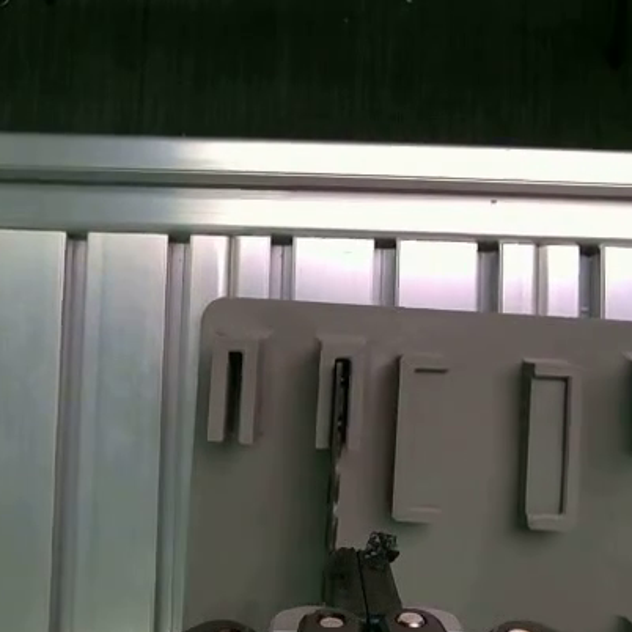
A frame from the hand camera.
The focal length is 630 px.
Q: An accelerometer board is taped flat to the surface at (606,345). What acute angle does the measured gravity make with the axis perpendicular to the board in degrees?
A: 1 degree
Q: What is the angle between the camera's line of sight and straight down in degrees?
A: 2 degrees
